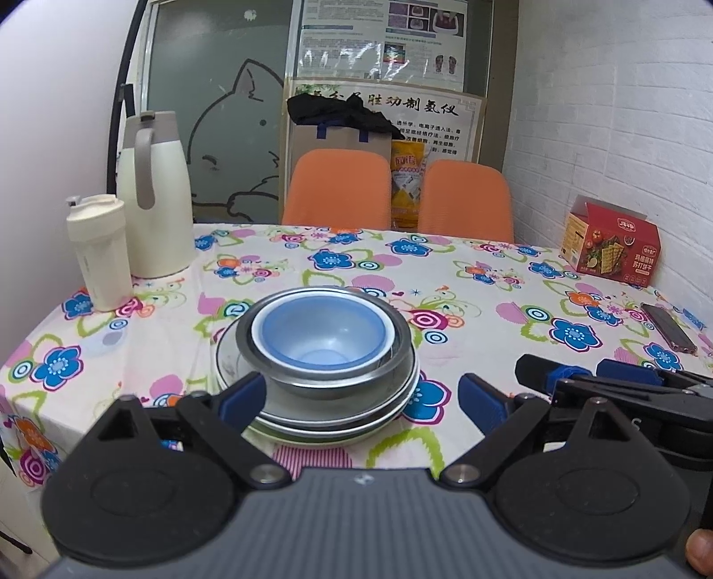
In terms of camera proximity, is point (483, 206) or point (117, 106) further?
point (483, 206)

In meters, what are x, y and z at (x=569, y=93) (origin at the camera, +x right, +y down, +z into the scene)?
(0.727, -0.731, 0.869)

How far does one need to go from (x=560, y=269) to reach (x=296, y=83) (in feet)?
4.506

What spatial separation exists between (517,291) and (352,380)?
393mm

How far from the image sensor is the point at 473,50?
3.971 feet

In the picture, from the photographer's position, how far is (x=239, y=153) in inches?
58.41

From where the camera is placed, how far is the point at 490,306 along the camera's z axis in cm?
45.8

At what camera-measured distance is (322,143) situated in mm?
1265

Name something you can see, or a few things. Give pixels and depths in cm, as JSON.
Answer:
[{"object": "steel bowl", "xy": [333, 380], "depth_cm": 22.0}]

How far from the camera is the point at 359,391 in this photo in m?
0.226

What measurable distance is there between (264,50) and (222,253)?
132.3cm

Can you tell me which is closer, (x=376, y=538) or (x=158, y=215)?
(x=376, y=538)

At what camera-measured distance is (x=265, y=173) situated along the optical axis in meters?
1.543

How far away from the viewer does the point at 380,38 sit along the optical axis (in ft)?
3.929

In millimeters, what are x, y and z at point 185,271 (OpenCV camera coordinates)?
(-292, -40, 475)

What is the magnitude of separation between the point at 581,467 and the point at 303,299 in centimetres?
27.6

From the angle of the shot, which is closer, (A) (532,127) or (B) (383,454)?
(B) (383,454)

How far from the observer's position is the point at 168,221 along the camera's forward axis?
42.5cm
